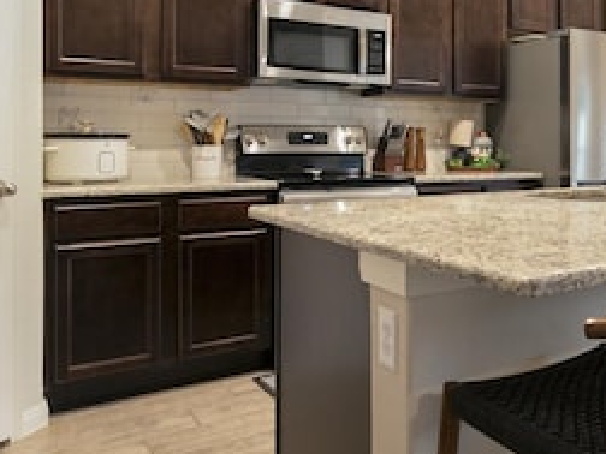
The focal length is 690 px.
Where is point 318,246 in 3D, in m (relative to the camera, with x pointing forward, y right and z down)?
(1.78, 0.05, 0.04)

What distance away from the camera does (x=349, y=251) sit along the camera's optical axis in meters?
1.63

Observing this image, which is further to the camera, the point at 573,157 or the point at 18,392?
the point at 573,157

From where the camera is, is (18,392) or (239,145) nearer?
(18,392)

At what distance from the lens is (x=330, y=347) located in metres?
1.73

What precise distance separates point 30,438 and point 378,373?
1939mm

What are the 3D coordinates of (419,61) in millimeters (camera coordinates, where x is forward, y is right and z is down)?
(3986, 689, -982)

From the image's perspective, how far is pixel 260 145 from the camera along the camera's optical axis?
3.89 meters

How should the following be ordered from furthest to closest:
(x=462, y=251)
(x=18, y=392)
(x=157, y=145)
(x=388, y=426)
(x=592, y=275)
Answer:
(x=157, y=145)
(x=18, y=392)
(x=388, y=426)
(x=462, y=251)
(x=592, y=275)

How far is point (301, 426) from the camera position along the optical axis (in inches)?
77.7

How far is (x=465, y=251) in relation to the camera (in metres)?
1.20

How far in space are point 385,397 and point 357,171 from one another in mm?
2755

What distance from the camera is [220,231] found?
10.9ft

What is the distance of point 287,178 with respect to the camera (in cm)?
380

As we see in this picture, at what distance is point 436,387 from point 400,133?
295cm

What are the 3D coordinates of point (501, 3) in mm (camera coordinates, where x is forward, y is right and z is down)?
(4159, 1257, -1432)

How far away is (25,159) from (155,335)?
0.90 m

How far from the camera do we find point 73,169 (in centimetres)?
329

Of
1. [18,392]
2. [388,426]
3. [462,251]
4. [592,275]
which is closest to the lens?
[592,275]

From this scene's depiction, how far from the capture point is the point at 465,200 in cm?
219

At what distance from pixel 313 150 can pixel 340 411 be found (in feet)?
8.03

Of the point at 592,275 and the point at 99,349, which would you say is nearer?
the point at 592,275

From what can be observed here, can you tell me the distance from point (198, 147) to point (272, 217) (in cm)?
194
